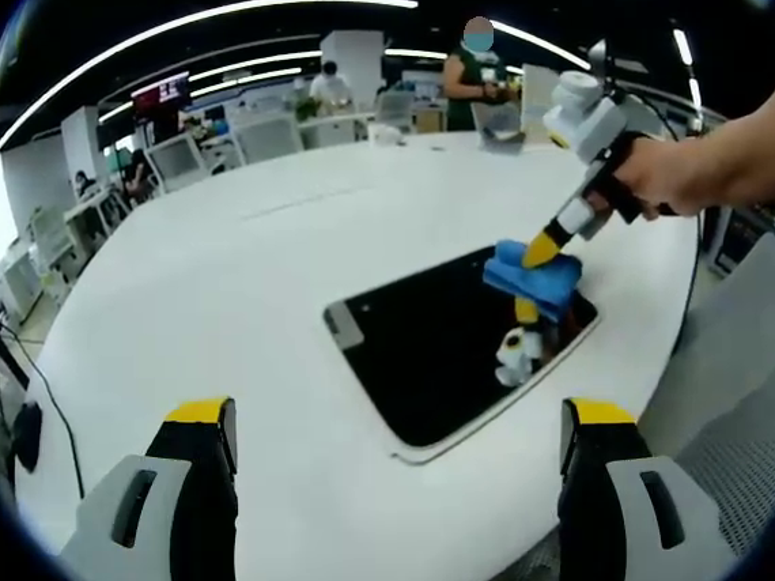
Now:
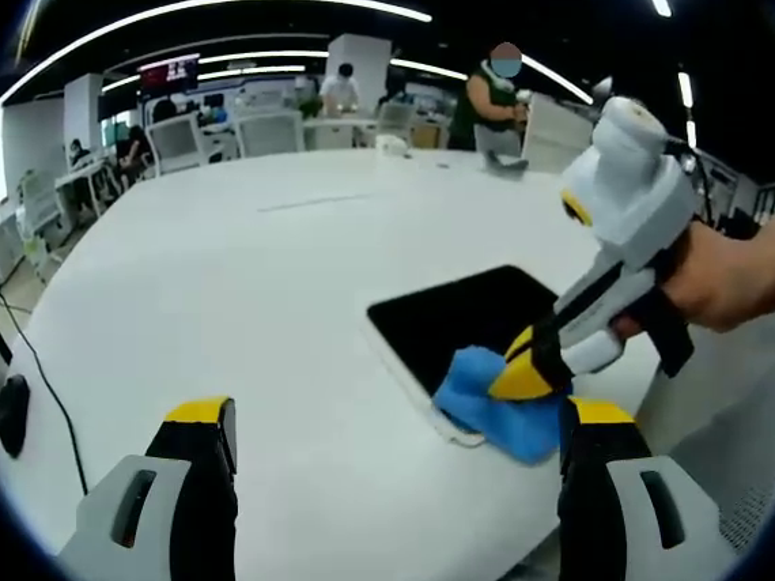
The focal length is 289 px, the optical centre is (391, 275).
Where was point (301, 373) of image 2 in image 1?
[258, 376]
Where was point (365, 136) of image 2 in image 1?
[365, 129]
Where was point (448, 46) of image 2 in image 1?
[439, 30]
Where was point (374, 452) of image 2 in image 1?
[316, 456]
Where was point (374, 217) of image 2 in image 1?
[355, 209]
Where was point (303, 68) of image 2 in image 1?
[300, 70]
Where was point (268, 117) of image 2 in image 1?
[260, 124]
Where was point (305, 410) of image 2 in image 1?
[257, 412]
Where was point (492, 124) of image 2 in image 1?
[489, 100]
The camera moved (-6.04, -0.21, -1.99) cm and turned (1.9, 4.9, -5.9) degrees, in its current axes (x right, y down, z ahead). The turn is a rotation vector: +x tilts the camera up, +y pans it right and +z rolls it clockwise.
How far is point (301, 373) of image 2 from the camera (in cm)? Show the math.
Match in image 1: (258, 376)
Lens distortion: too large to triangulate
Depth by eye ≈ 21.1 cm
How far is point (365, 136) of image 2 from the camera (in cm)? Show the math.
Match in image 1: (365, 129)
Lens distortion: too large to triangulate
Depth by eye ≈ 280.7 cm
